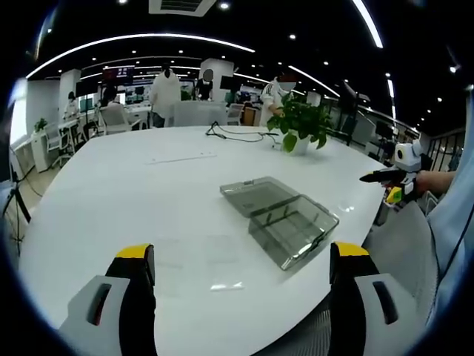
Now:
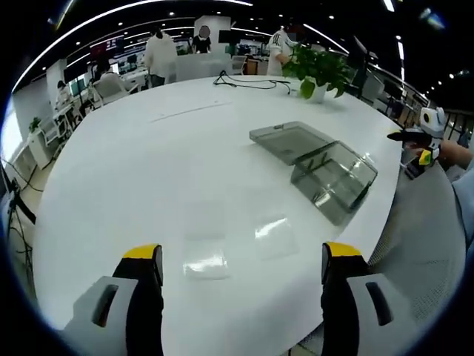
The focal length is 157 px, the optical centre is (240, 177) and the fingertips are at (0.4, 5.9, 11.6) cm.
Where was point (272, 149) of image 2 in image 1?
[234, 203]
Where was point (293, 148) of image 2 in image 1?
[255, 202]
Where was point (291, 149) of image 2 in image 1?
[253, 203]
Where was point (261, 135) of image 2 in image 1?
[229, 190]
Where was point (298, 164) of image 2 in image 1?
[253, 218]
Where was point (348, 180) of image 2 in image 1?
[309, 230]
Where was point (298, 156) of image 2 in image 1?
[253, 211]
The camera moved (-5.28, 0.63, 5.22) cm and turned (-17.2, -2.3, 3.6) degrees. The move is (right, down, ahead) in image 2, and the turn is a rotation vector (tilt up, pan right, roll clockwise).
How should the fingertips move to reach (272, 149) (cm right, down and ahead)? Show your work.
In image 1: (234, 203)
Lens distortion: small
With the camera's turn undone = (234, 203) rotated by (17.2, 2.3, -3.6) degrees = (241, 156)
Disparity in x = 241 - 272 = -31 px
Pixels from centre = 241 - 240 = 1 px
Depth = (focal length * move right - pixels from centre * move ahead) / disparity = (157 * (-5.28) - 1 * 5.22) / (-31) = (-828.96 - 5.22) / (-31) = -834.18 / (-31) = 26.9 cm
Right of the camera = (x - centre x) * depth / focal length = (272 - 240) * 26.9 / 157 = 5.5 cm
Down from the camera = (y - centre y) * depth / focal length = (149 - 177) * 26.9 / 157 = -4.8 cm
Offset = (right, down, depth) - fingertips = (5.5, -4.8, 26.9) - (0.4, 5.9, 11.6) = (5.1, -10.7, 15.3) cm
Is that point where the fingertips would close? no
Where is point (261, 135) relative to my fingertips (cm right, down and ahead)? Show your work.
In image 1: (229, 190)
Lens distortion: small
With the camera's turn undone = (229, 190) rotated by (17.2, 2.3, -3.6) degrees = (235, 143)
Disparity in x = 235 - 261 = -26 px
Pixels from centre = 235 - 240 = -5 px
Depth = (focal length * move right - pixels from centre * move ahead) / disparity = (157 * (-5.28) - (-5) * 5.22) / (-26) = (-828.96 - (-26.1)) / (-26) = -802.86 / (-26) = 30.9 cm
Right of the camera ≈ 4.1 cm
Down from the camera ≈ -8.5 cm
Offset = (right, down, depth) - fingertips = (4.1, -8.5, 30.9) - (0.4, 5.9, 11.6) = (3.7, -14.4, 19.3) cm
Is that point where the fingertips would close? no
